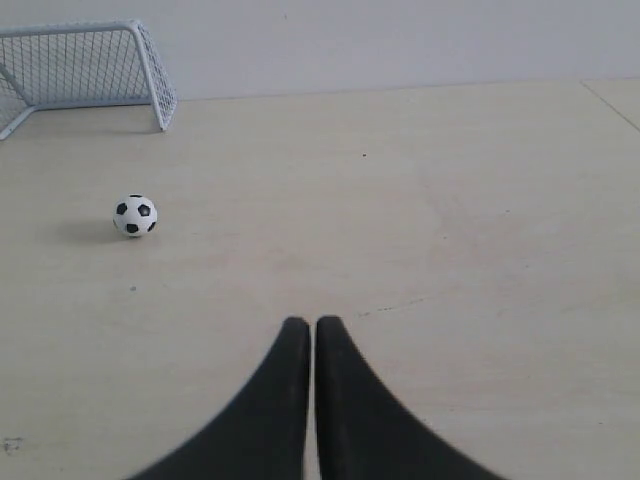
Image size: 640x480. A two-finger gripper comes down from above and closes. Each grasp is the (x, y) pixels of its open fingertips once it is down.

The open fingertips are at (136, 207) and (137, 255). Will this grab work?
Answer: Yes

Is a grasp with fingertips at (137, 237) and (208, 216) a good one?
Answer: No

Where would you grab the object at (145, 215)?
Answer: [[112, 224], [167, 230]]

